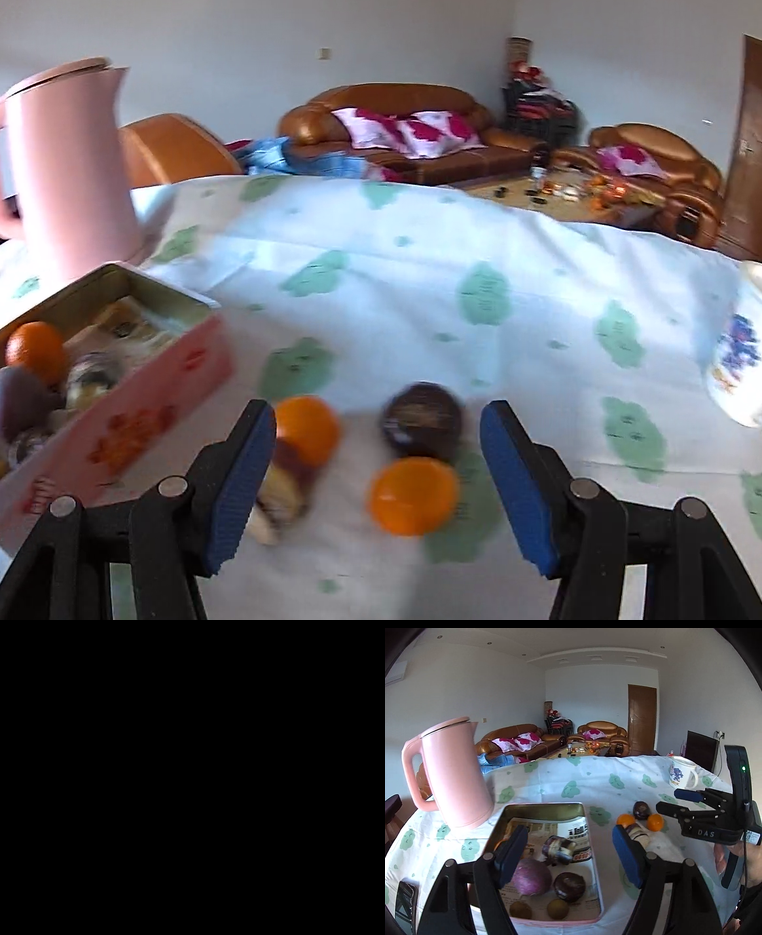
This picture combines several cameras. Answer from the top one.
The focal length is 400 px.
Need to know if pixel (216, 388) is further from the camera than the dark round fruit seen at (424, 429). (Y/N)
Y
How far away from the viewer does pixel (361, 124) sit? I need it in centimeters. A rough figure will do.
approximately 232 centimeters
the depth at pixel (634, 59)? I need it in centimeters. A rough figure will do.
approximately 277 centimeters
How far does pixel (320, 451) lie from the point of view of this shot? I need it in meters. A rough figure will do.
approximately 0.18 meters
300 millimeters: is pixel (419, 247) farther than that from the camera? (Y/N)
Y
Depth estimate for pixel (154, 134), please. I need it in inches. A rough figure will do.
approximately 46 inches
